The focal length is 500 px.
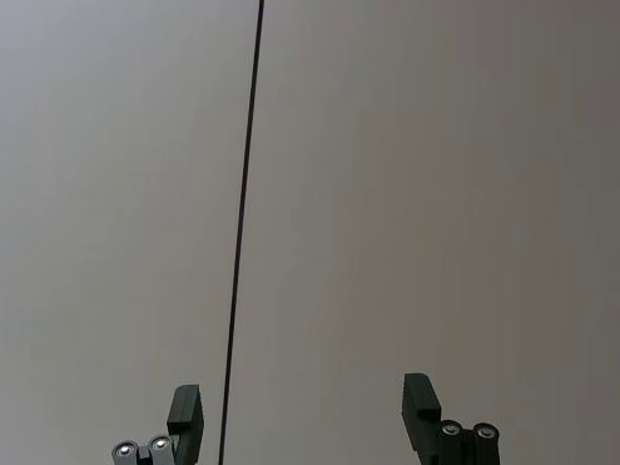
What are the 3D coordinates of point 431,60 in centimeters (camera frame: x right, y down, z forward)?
(10.7, -15.1, 44.4)

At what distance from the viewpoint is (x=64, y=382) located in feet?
1.436

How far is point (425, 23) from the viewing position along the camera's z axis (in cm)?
44.2

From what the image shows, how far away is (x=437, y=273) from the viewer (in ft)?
1.493

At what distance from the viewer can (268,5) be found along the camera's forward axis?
435mm

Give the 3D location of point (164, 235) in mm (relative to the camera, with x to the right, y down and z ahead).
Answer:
(-131, 2, 438)

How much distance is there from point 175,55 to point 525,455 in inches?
19.33

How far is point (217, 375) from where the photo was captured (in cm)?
44.7

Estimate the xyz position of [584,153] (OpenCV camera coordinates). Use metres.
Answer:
(0.247, -0.071, 0.455)

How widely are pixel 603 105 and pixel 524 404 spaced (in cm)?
28.2

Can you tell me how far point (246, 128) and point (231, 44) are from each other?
0.074 metres

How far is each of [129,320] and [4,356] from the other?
12.0 cm

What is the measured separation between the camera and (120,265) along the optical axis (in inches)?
17.20

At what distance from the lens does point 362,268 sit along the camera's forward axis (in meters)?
0.451

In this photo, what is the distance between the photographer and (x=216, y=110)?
437 millimetres

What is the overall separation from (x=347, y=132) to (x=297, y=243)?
0.109m

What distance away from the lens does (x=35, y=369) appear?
1.429 feet

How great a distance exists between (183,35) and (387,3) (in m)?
0.181
